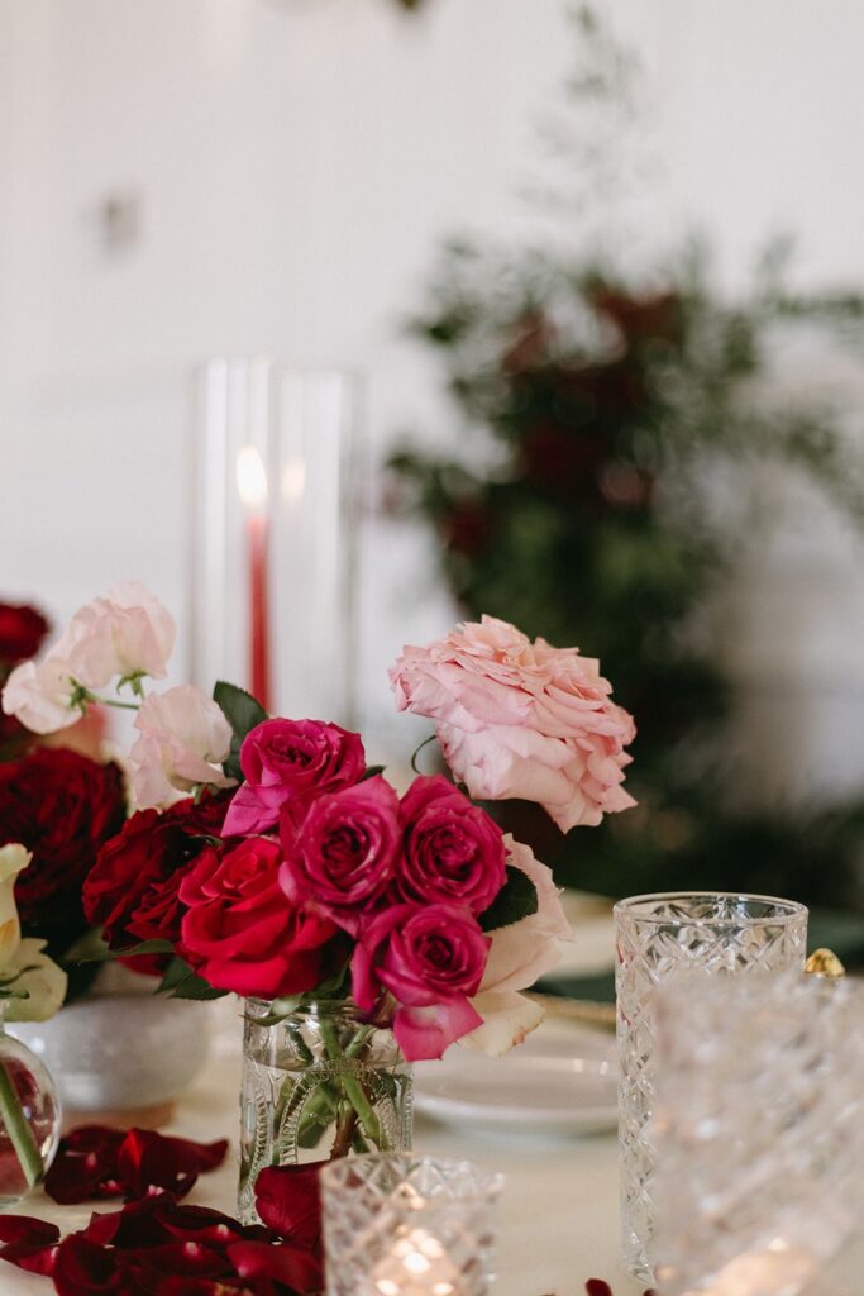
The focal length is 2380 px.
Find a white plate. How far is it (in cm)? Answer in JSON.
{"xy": [526, 1084], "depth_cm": 119.2}
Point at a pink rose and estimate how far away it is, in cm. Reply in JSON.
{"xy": [523, 718], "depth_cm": 89.8}
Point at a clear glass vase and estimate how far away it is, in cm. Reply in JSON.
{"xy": [319, 1090], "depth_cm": 94.4}
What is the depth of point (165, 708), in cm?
95.6
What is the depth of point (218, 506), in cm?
143.7
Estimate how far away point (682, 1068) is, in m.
0.78
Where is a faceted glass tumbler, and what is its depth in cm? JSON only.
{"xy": [638, 977], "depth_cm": 95.7}
